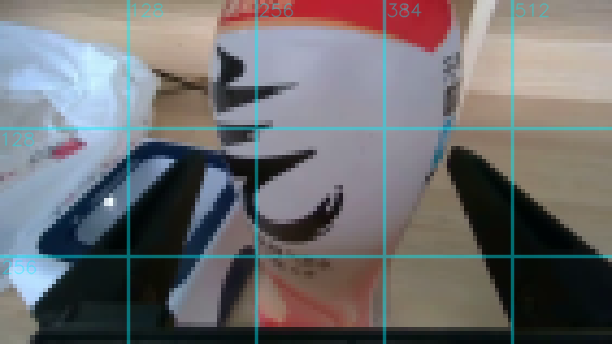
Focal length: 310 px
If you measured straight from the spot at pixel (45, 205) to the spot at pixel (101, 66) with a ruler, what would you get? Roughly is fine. 18 centimetres
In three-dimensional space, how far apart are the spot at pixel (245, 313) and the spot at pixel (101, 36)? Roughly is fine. 55 centimetres
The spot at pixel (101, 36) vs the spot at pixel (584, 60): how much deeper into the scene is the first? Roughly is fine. 14 centimetres
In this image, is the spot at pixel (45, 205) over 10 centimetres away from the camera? Yes
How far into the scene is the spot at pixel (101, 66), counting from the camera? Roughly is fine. 32 centimetres
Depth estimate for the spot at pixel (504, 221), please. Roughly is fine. 9 centimetres
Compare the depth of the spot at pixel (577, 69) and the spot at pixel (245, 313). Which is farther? The spot at pixel (577, 69)
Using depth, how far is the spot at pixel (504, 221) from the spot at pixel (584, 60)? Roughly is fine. 43 centimetres
